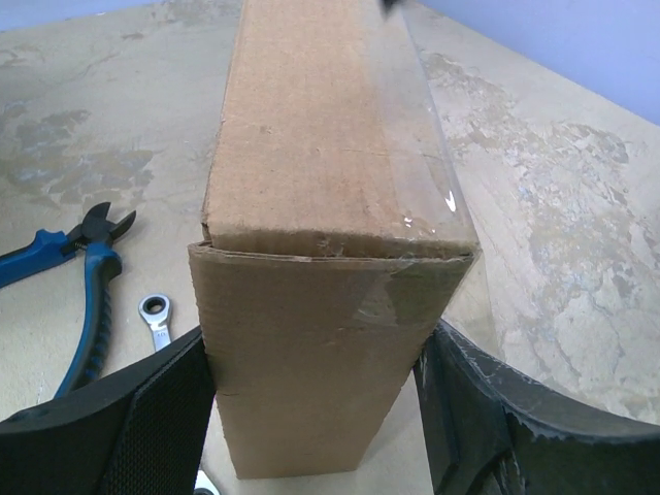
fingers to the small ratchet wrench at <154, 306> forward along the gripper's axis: 0.081 metres.
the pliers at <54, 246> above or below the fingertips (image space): Above.
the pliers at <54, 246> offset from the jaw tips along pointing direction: 0.107 metres.
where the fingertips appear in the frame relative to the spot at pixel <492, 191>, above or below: Below.
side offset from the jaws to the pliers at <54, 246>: Left by 0.178 metres.
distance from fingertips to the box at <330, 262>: 0.055 metres.
